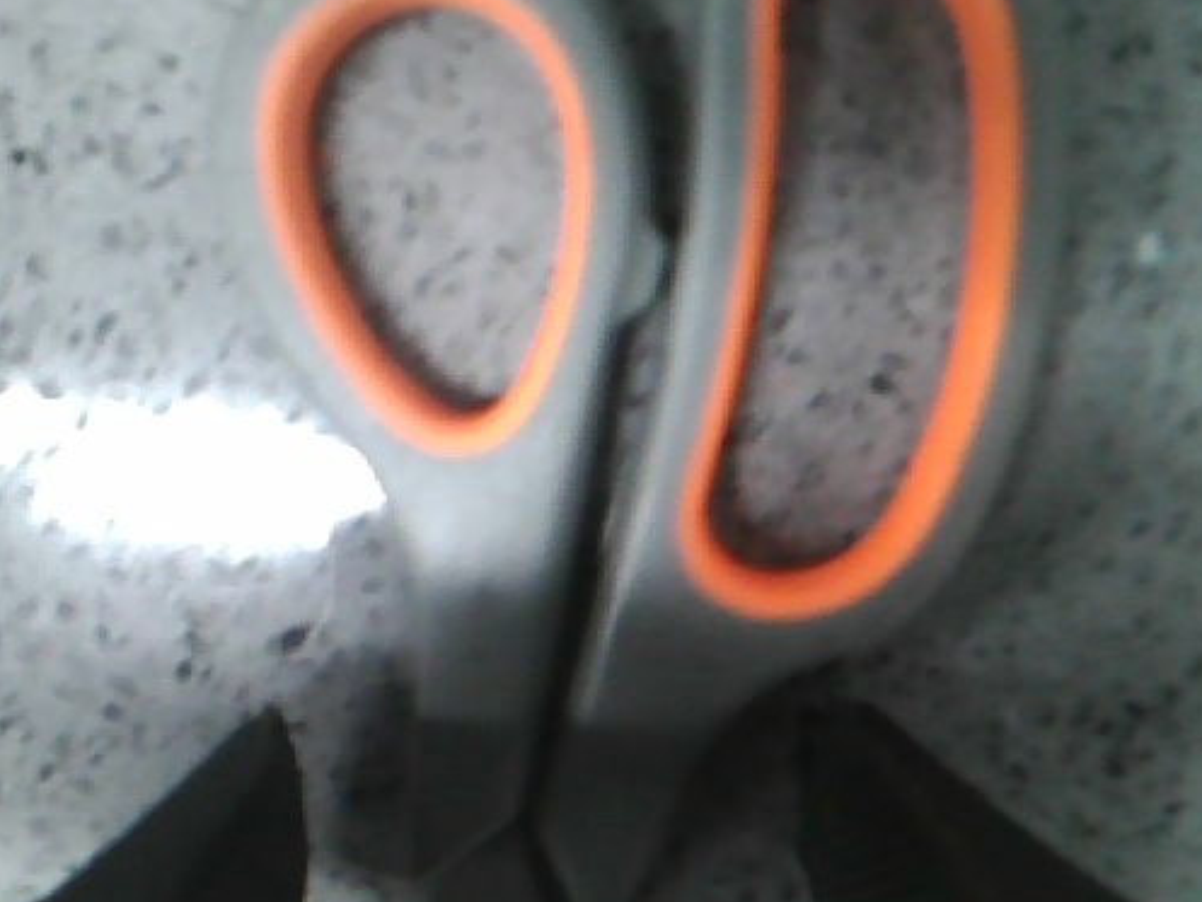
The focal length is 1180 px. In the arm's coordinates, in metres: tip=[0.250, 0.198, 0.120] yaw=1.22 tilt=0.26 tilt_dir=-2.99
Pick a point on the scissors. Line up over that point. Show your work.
Scissors: pixel (584, 673)
Spot straight below the gripper: (581, 776)
Gap right in the image ≈ 0.000 m
Gap up in the image ≈ 0.011 m
Image right, in the arm's axes = (cos(yaw), sin(yaw)) = (cos(1.22), sin(1.22)) = (0.344, 0.939)
Image up, in the arm's axes = (-sin(yaw), cos(yaw)) = (-0.939, 0.344)
Move = gap right × image right + gap up × image up = 0.000 × (0.344, 0.939) + 0.011 × (-0.939, 0.344) = (-0.010, 0.004) m
New position = tip + move = (0.250, 0.198) + (-0.010, 0.004) = (0.240, 0.202) m
Distance to move = √((-0.010)² + 0.004²) = 0.011 m
Already lined up (within 0.02 m)? 0.011 < 0.02, so yes
